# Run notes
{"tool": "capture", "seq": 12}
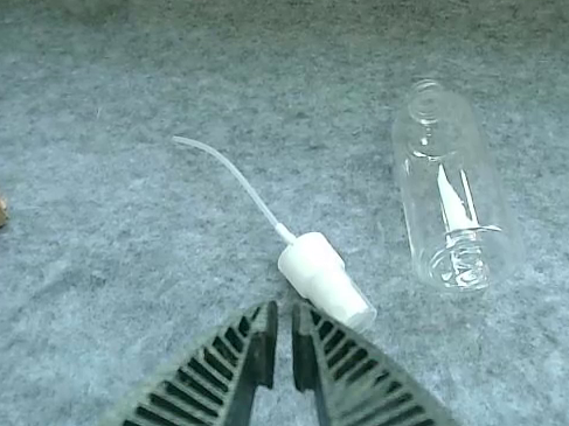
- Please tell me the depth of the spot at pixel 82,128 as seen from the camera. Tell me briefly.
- 11.7 inches.
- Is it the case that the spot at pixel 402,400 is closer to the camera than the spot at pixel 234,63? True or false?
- True.
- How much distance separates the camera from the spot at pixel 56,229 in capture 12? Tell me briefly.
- The spot at pixel 56,229 in capture 12 sits about 9.9 inches away.
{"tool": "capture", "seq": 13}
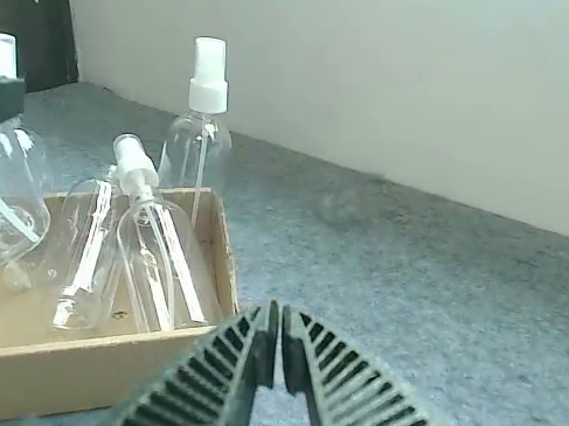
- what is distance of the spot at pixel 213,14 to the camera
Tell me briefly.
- 21.5 inches, roughly.
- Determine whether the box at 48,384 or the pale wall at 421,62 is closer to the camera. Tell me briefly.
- The box, I think.
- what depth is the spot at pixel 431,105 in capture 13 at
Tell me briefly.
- I'd estimate 17.5 inches.
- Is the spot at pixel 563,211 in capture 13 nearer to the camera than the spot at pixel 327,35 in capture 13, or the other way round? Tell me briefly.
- Pretty sure it's the spot at pixel 563,211 in capture 13.
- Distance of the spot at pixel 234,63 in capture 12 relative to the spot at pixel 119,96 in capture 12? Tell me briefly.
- I get 2.8 inches.
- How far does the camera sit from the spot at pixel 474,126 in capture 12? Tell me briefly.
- 10.8 inches, roughly.
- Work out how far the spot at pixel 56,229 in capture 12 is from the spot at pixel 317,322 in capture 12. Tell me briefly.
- They're about 6.8 inches apart.
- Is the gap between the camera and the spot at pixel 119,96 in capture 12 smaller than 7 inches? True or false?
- False.
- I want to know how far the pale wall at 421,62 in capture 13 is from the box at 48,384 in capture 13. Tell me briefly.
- Close to 14.0 inches.
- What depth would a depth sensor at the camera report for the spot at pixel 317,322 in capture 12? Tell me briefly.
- 4.8 inches.
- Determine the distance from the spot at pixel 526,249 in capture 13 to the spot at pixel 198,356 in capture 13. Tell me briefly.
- I get 13.7 inches.
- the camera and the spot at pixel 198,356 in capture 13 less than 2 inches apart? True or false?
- False.
